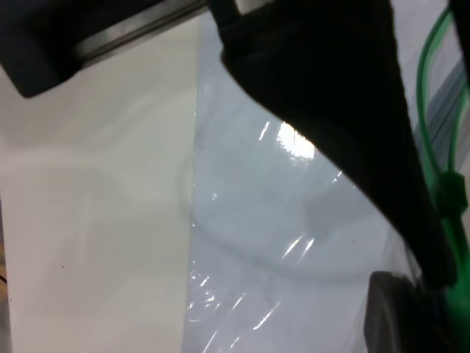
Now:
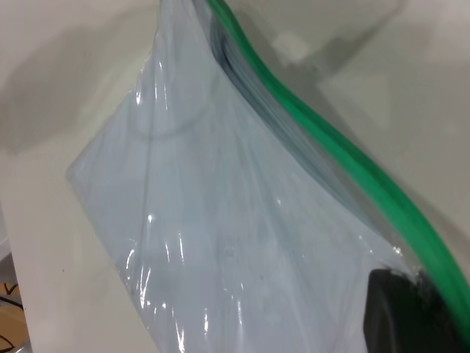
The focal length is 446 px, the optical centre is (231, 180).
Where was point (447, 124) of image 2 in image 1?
out of view
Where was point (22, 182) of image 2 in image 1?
[36, 156]
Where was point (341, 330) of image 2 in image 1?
out of view
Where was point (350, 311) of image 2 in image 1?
out of view
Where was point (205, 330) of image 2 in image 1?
out of view
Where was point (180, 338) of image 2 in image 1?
out of view
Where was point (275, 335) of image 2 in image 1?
out of view
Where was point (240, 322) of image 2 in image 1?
out of view
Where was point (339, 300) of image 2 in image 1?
out of view
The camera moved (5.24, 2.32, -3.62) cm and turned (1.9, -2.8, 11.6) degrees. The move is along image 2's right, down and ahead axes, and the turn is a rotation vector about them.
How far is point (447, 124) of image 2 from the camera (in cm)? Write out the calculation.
Match in image 1: out of view, so can't triangulate
Estimated depth ≈ 24.2 cm
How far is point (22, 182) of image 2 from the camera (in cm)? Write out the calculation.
Match in image 1: (36, 156)
Lens distortion: small
Corrected for the turn = (36, 156) rotated by (-1.9, 2.8, -11.6) degrees = (62, 208)
Disparity in x = 62 − 22 = 40 px
Pixels from centre = 62 − 231 = -169 px
Depth = (focal length × move right − pixels from centre × move ahead) / disparity = (446 × 5.24 − (-169) × (-3.62)) / 40 = (2337.04 − 611.78) / 40 = 1725.26 / 40 = 43.1 cm
